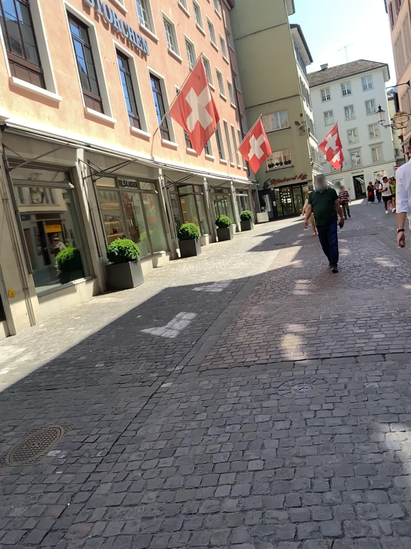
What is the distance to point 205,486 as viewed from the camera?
2303mm

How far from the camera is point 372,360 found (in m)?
3.52

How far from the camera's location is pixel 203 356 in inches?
175

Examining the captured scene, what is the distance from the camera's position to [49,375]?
4594 millimetres

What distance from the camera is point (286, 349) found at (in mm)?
4160

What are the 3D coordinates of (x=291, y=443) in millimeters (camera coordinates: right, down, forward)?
(469, 944, 2533)

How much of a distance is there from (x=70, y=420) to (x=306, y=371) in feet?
6.03

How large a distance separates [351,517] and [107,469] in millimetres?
1417

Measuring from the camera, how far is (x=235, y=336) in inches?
192

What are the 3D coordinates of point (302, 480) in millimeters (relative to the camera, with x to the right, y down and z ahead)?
(456, 989, 2188)

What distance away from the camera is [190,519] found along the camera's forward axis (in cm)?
208

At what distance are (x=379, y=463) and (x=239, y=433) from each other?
2.78 feet

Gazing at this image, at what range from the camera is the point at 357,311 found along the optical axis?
4.86 m

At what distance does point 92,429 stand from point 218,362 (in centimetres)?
134

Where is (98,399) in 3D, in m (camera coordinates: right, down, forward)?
(-0.89, 1.04, 3.78)

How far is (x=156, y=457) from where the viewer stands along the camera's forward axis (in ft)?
8.85
